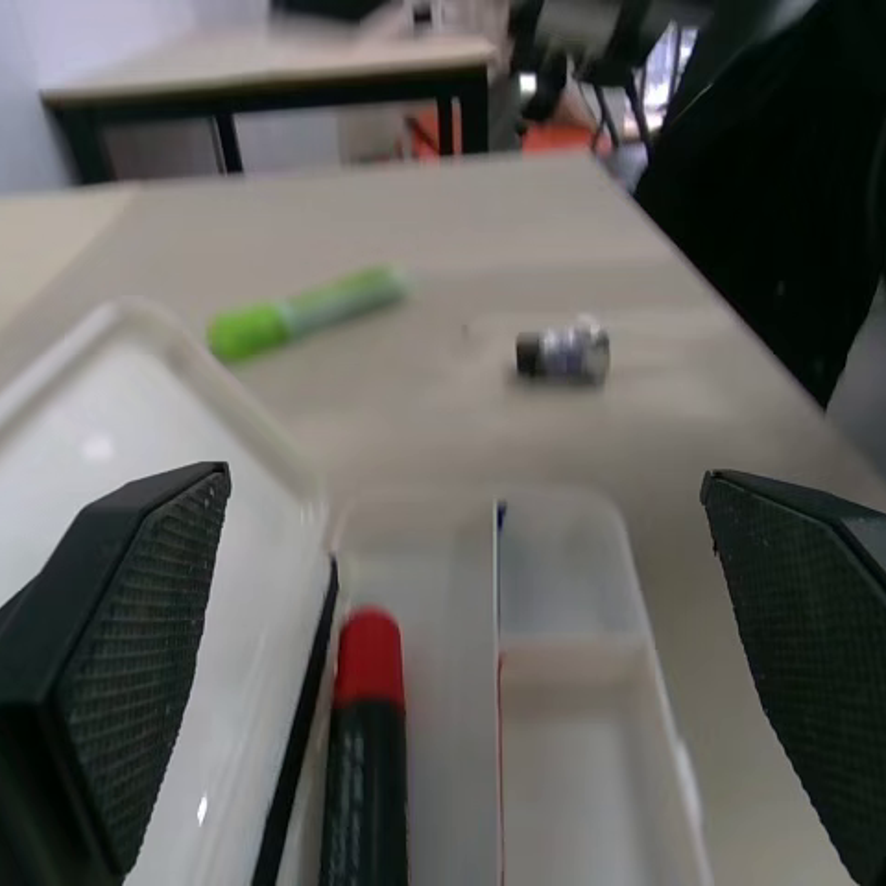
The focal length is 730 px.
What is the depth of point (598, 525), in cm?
23.3
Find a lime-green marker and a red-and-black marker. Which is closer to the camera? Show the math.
Lime-green marker: pixel (240, 333), depth ~ 35.2 cm
Red-and-black marker: pixel (364, 840), depth ~ 14.5 cm
Compare the depths: 14.5 < 35.2
Answer: red-and-black marker
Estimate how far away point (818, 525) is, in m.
0.075
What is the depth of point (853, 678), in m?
0.068
